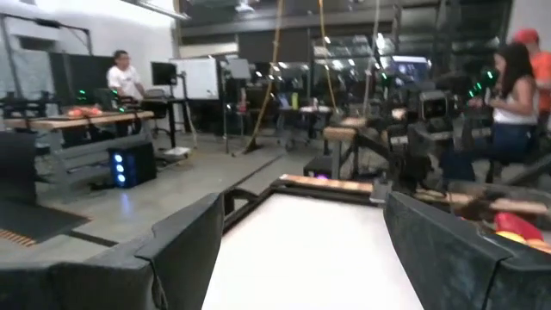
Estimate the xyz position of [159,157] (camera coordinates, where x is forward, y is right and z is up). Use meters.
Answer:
(4.135, -1.764, 0.008)

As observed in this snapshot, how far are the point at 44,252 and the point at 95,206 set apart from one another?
85.3 centimetres

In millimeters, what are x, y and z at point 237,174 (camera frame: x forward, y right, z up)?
(3801, -559, -227)

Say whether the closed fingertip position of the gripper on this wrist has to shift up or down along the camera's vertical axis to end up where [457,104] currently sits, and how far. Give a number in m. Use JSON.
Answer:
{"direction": "up", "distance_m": 0.123}

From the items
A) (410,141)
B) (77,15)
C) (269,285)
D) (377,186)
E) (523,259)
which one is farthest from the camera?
(77,15)

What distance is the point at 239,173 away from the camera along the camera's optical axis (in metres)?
3.84

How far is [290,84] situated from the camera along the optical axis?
4.69 meters

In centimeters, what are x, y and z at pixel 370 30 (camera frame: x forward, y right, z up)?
(455.1, 151.7, 208.8)

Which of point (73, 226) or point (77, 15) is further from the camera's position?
point (77, 15)

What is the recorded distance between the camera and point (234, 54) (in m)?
5.15

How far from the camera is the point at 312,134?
17.185 ft

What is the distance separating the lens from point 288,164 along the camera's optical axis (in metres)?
4.25

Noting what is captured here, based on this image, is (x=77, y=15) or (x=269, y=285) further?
(x=77, y=15)

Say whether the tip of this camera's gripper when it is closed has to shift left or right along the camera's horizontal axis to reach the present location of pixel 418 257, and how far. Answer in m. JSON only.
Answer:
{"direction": "right", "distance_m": 0.033}

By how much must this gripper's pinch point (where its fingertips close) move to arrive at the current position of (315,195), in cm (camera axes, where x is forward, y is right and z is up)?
(69.8, 9.8, -9.2)

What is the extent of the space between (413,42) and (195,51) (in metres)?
3.87

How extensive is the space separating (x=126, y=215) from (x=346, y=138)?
2.14 m

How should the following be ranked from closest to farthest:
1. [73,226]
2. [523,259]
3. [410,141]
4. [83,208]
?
[523,259] < [410,141] < [73,226] < [83,208]

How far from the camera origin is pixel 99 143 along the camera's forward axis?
323.9cm

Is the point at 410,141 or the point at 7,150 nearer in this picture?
the point at 410,141

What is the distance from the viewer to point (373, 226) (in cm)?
64.2

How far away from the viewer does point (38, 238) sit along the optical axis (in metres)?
2.23

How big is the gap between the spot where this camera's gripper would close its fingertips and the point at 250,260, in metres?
0.46

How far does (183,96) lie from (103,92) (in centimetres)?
141.6

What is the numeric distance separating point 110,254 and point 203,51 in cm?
579.3

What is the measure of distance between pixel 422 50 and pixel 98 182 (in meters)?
5.02

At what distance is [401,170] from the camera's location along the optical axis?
695 mm
